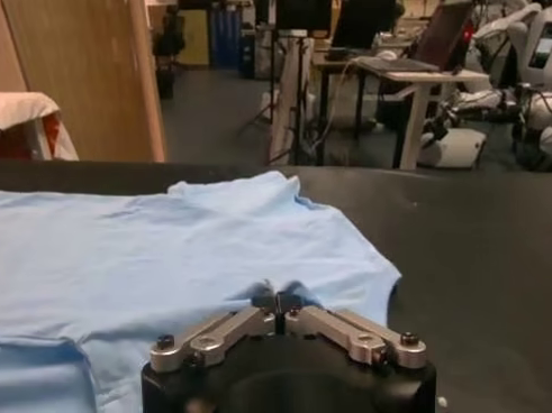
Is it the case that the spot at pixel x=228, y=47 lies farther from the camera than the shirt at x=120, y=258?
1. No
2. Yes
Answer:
2.
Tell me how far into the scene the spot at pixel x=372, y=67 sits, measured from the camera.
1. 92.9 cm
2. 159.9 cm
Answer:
2.
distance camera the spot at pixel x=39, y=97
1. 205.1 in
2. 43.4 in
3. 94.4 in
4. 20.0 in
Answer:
2.
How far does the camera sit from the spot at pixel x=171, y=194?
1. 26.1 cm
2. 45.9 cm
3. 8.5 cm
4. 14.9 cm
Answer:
2.
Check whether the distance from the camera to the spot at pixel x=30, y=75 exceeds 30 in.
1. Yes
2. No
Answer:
1.
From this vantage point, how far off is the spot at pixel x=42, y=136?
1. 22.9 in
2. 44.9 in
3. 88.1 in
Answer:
2.
